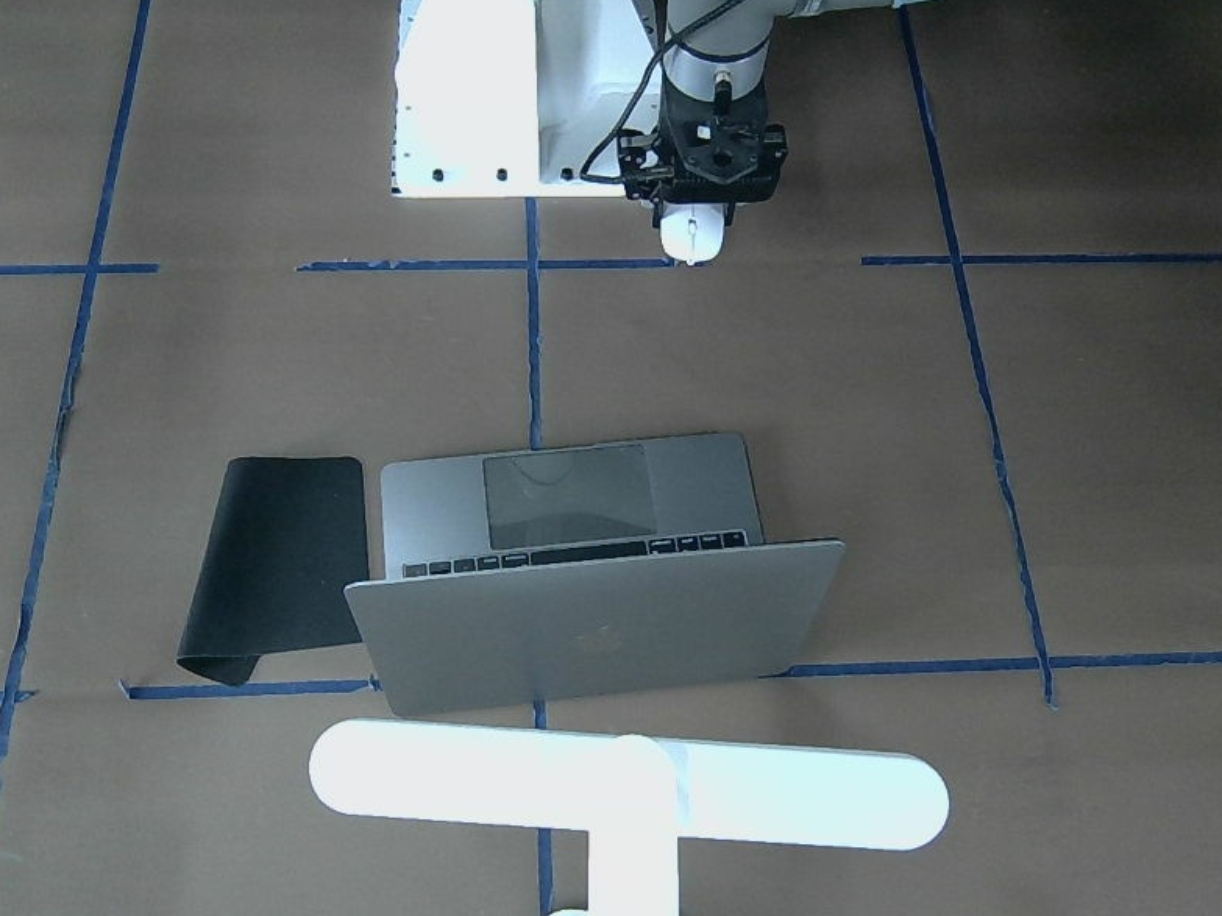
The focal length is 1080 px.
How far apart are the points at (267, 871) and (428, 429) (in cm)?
37.6
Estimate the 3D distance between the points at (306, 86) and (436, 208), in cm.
20.4
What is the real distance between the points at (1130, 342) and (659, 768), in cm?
76.1
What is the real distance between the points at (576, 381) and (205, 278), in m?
0.349
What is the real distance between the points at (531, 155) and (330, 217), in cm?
19.8
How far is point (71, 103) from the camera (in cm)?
105.7
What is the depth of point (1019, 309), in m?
1.009
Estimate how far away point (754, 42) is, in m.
0.745
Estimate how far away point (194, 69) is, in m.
1.072
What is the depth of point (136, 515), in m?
0.880
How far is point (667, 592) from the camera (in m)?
0.682
